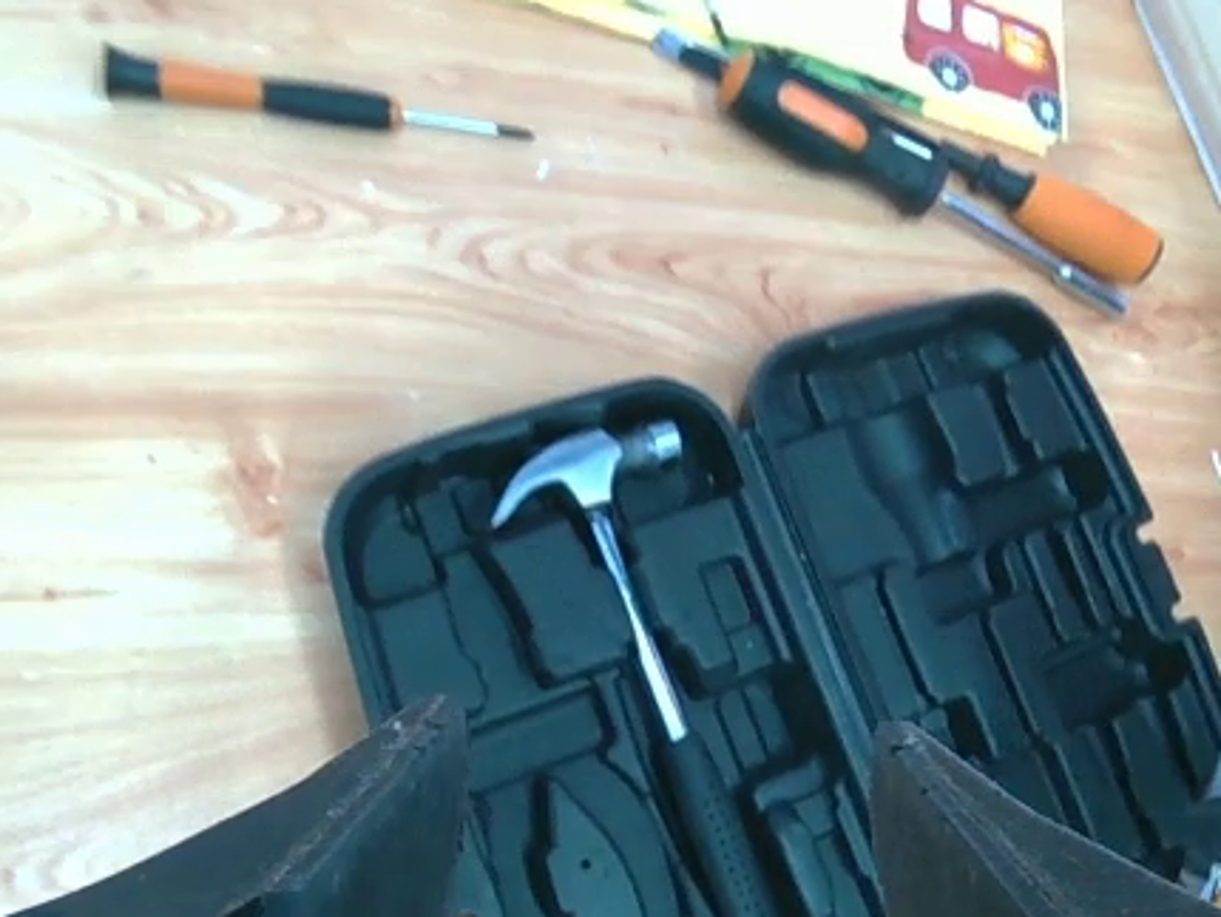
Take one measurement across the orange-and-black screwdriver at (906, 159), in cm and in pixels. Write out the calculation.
Real size ~ 22.7 cm
Edges: (657, 44), (1149, 273)
Apparent size = sqrt((1149 - 657)**2 + (273 - 44)**2) = 543 px
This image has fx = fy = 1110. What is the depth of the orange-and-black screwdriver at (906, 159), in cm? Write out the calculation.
Depth = focal length * real size / apparent size = 1110 * 22.7 / 543 = 46.4 cm
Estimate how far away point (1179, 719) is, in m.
0.423
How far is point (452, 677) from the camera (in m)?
0.335
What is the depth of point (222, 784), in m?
0.332
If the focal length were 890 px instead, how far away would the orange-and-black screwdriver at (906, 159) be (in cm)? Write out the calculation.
Depth = focal length * real size / apparent size = 890 * 22.7 / 543 = 37.2 cm
